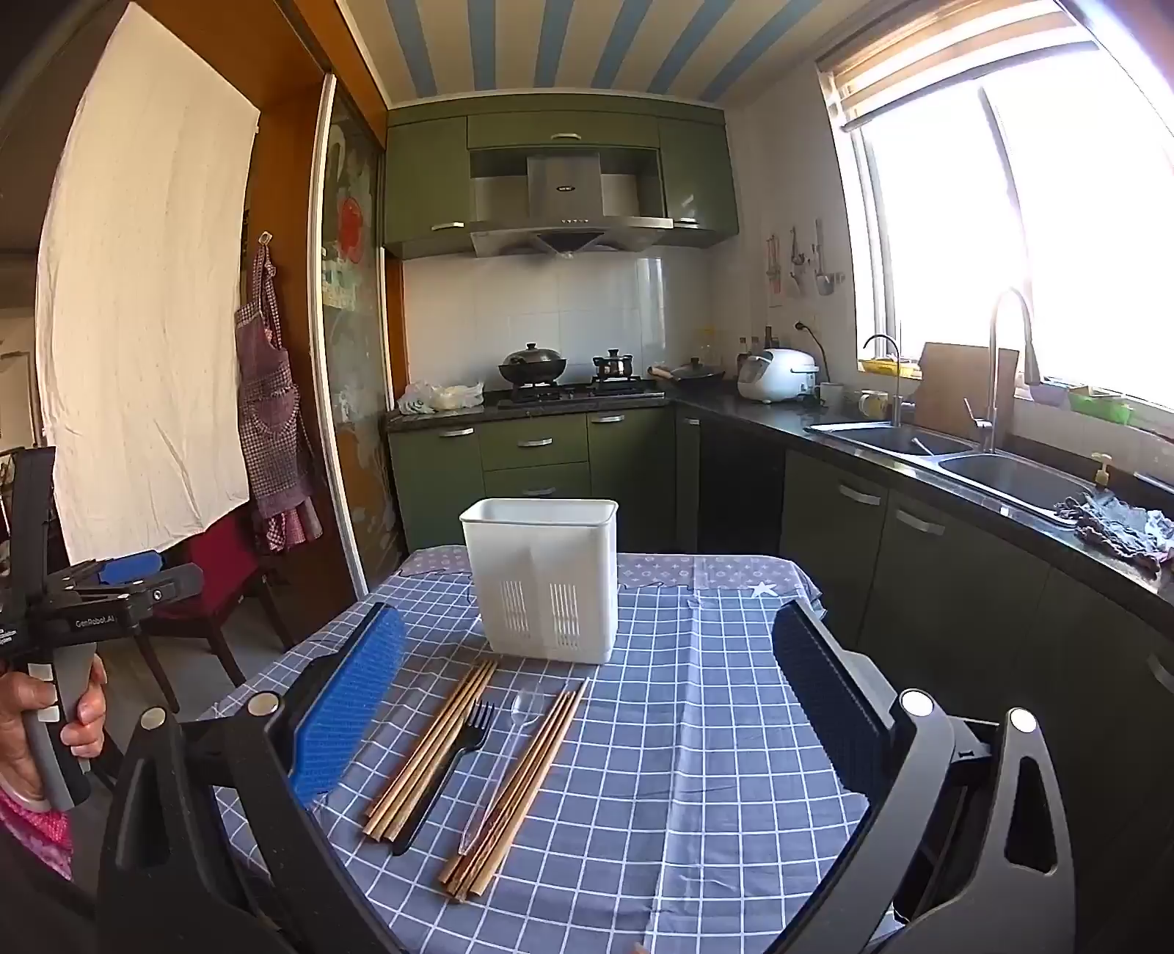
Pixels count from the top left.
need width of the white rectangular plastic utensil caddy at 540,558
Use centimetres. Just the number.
14.2
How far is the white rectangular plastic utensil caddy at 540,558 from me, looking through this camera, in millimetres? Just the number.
407
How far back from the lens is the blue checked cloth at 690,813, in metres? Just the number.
0.254
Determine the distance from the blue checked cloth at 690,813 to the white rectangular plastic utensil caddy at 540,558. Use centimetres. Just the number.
25.5
